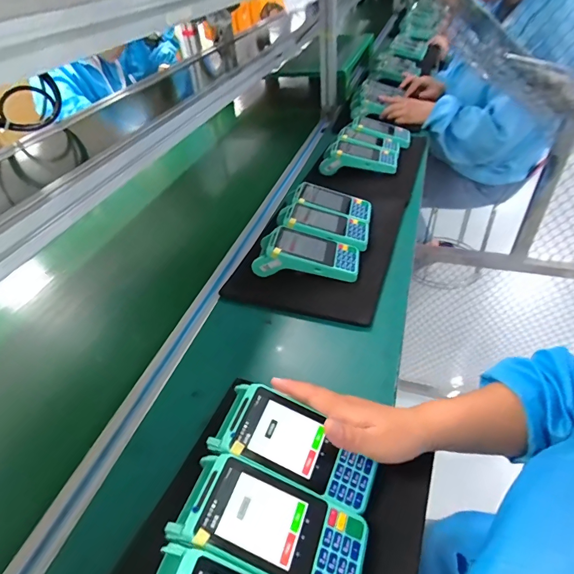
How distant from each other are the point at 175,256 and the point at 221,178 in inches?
20.40

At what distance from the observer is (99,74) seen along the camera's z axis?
4.356 feet

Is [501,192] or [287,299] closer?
[287,299]

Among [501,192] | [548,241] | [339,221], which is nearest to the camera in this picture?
[339,221]

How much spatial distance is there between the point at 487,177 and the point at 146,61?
1.58 m

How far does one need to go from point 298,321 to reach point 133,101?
161.7 centimetres

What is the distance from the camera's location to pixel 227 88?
4.538 feet

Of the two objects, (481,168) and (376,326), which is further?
(481,168)

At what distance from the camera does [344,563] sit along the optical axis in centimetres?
30.9

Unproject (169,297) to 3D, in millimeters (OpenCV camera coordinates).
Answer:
(-652, 59, 2069)

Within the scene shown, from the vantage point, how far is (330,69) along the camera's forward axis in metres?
1.13

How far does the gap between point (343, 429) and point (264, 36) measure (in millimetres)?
1972

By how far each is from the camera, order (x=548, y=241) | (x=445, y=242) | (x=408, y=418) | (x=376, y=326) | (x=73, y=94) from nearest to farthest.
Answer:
1. (x=408, y=418)
2. (x=376, y=326)
3. (x=548, y=241)
4. (x=73, y=94)
5. (x=445, y=242)

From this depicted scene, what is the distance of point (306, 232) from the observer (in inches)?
25.07

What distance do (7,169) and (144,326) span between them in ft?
4.71

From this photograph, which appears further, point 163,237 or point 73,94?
point 163,237

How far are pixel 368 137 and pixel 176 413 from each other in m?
0.82

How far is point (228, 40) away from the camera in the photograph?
1.16 meters

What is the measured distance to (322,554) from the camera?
31.0 cm

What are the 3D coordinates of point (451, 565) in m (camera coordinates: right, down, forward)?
(0.170, 0.288, 0.384)

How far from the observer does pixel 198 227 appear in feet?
6.37

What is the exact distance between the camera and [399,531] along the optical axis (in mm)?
348

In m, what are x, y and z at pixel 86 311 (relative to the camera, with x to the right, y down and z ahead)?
(-1.020, 0.123, 1.896)
